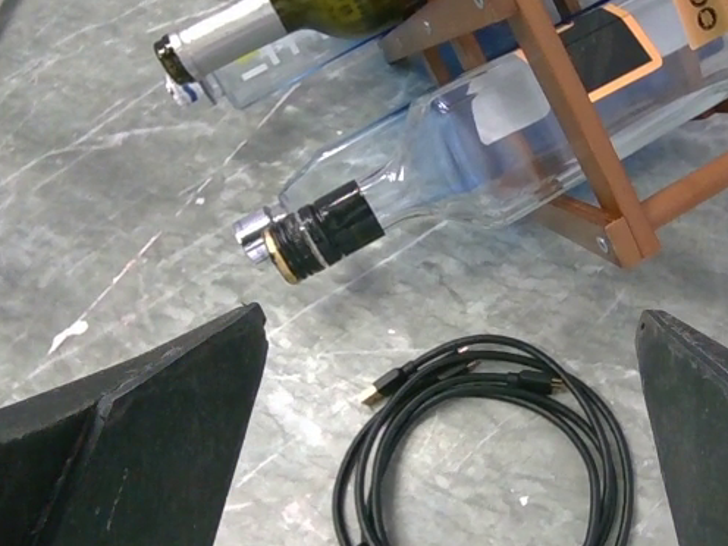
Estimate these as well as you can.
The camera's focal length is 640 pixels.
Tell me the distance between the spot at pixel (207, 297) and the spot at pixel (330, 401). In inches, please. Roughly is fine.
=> 5 inches.
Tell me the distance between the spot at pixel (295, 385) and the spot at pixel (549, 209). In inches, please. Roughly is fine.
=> 9 inches.
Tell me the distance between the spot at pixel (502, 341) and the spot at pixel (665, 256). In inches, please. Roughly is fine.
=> 5 inches.
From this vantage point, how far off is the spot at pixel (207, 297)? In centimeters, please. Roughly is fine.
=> 48 centimeters.
